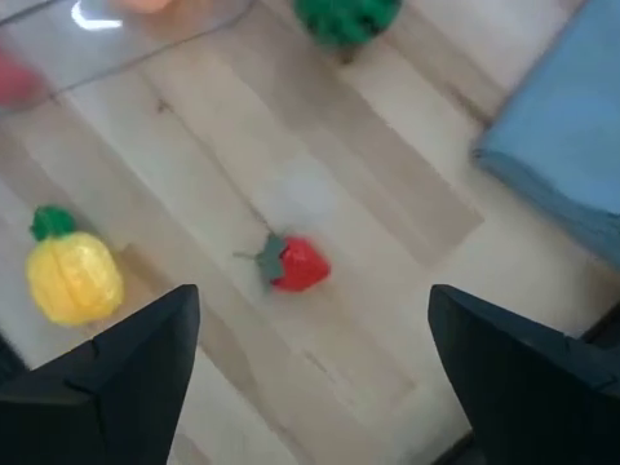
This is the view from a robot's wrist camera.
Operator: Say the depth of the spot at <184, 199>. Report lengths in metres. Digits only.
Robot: 0.260
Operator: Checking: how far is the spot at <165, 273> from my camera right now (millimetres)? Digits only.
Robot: 260
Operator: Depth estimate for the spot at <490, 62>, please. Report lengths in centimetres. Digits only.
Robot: 24.8
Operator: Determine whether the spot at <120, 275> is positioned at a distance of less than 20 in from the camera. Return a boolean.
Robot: true
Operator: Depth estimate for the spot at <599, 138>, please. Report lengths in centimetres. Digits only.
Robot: 23.2
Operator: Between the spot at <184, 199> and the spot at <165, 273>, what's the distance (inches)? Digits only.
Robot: 1.9
